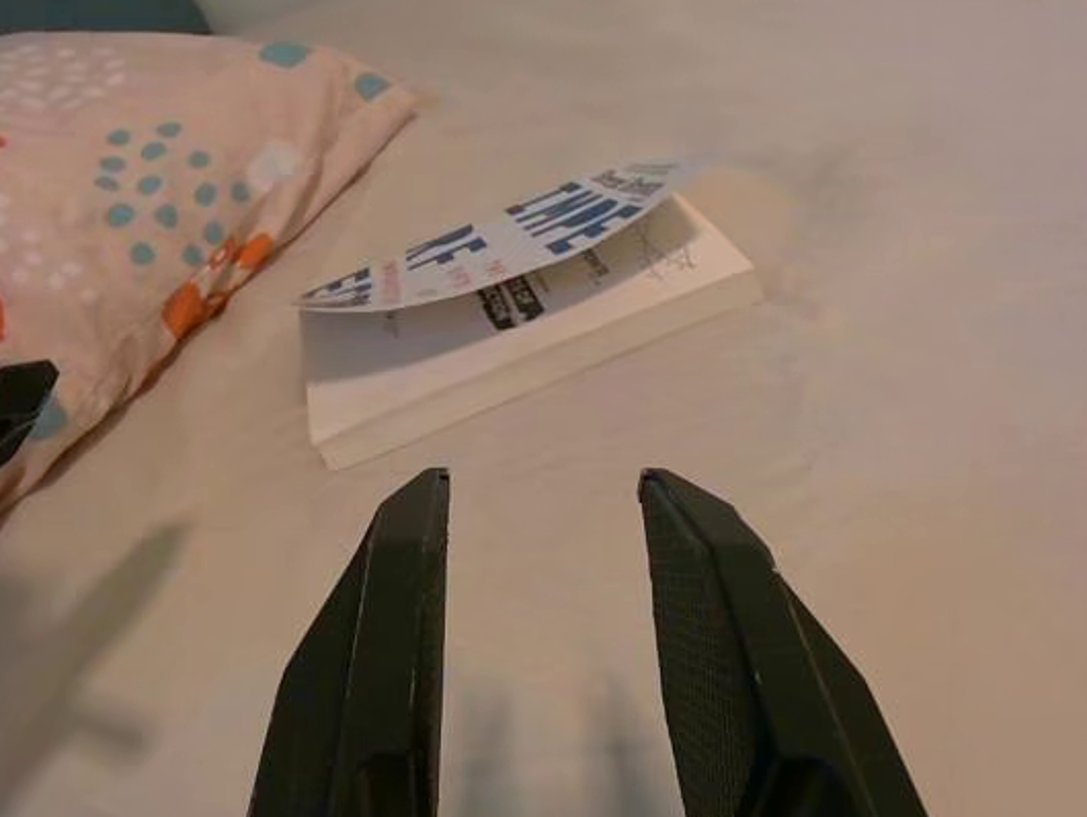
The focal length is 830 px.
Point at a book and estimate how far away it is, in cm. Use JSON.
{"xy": [405, 372], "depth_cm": 35.9}
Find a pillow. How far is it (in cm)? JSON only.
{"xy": [64, 198], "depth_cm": 43.3}
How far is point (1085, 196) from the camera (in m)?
0.302
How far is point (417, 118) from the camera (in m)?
0.599
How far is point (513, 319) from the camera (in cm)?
35.7
